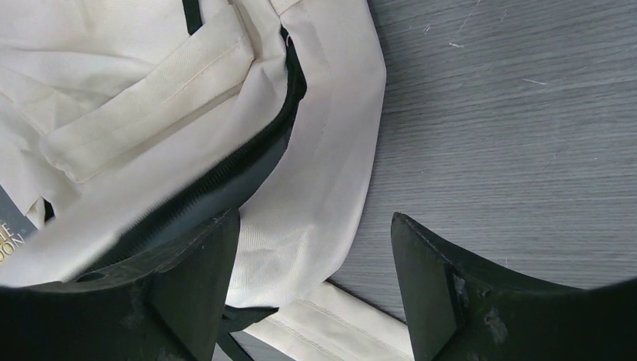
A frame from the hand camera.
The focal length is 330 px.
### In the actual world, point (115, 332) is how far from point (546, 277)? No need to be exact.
Estimated: 24 centimetres.

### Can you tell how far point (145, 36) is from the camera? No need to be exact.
Approximately 21 centimetres.

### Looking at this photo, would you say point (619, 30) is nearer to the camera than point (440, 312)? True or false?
False

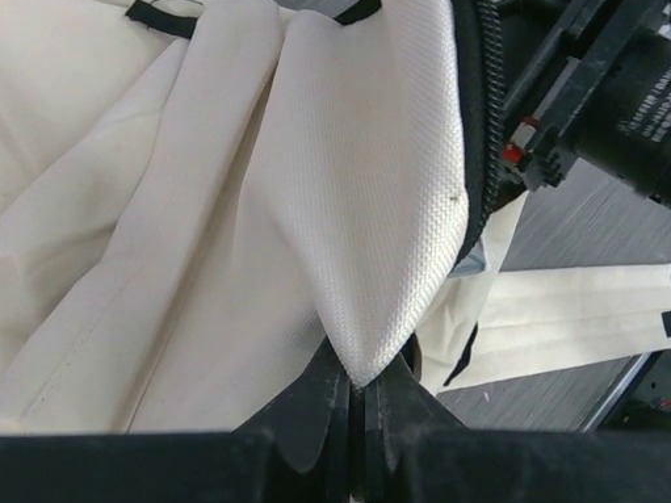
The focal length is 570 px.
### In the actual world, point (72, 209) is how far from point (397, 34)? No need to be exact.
Estimated: 28 centimetres.

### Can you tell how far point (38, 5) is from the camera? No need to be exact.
Approximately 36 centimetres.

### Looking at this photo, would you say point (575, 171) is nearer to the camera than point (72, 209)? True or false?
False

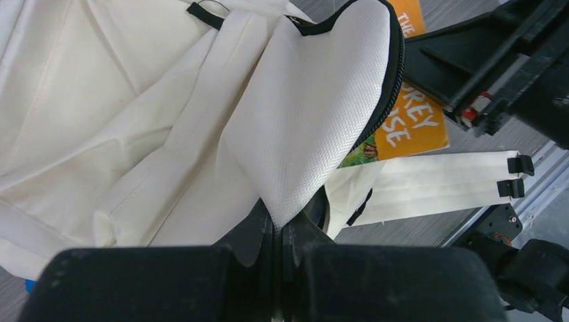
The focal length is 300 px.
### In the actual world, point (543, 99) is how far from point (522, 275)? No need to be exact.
Estimated: 29 centimetres.

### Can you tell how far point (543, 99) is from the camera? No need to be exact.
Approximately 17 centimetres.

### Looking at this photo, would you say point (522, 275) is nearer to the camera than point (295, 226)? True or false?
False

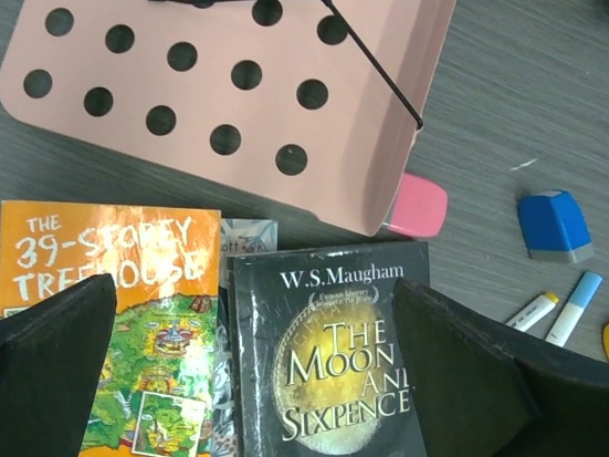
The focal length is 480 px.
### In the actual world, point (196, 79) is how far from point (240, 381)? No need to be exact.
Estimated: 19 centimetres.

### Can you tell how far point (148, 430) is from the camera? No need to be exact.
Approximately 28 centimetres.

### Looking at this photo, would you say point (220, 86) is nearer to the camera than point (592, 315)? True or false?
True

